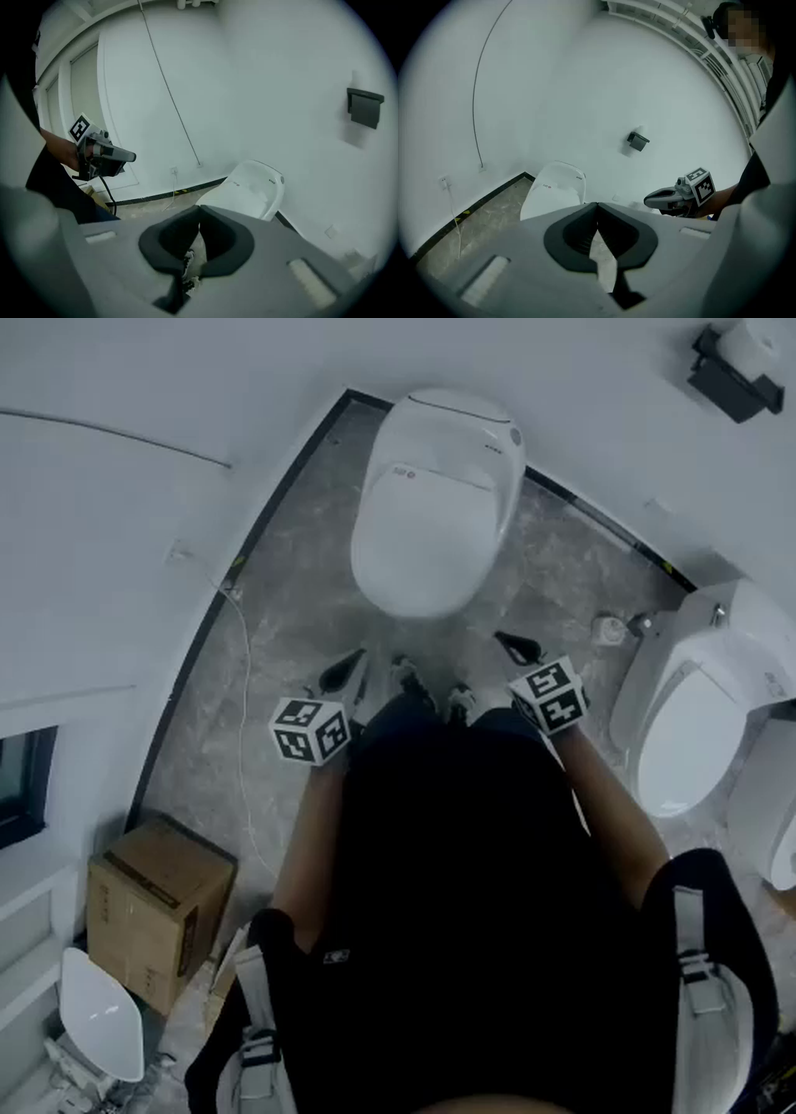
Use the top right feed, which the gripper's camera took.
> Depth to the closed toilet at x=553, y=190, please. (in centimetres) Use a full sentence.
The closed toilet at x=553, y=190 appears at a camera distance of 66.4 cm.
> Depth to the point at x=623, y=187, please. (in centimetres) Use a full sentence.
The point at x=623, y=187 appears at a camera distance of 109.0 cm.
> Depth to the point at x=599, y=74, please. (in centimetres) Use a full sentence.
The point at x=599, y=74 appears at a camera distance of 79.7 cm.
> Depth to the point at x=535, y=158, please. (in centimetres) Use a full sentence.
The point at x=535, y=158 appears at a camera distance of 108.0 cm.
